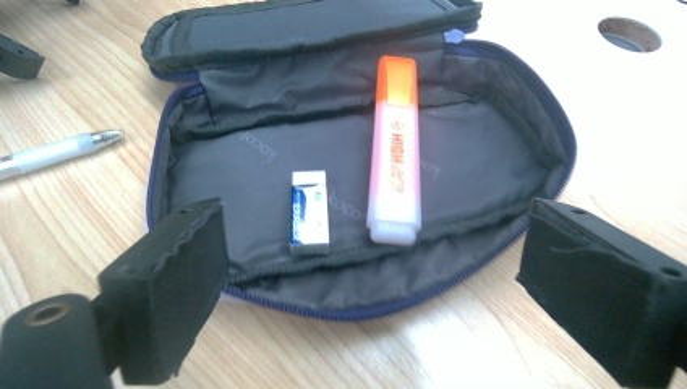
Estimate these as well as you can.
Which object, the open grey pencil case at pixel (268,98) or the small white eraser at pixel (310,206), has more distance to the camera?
The farther one is the open grey pencil case.
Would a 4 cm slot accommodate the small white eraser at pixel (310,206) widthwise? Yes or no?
yes
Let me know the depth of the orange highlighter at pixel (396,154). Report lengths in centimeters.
Around 18.0 cm.
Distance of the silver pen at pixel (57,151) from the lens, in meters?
I'd estimate 0.195 m.
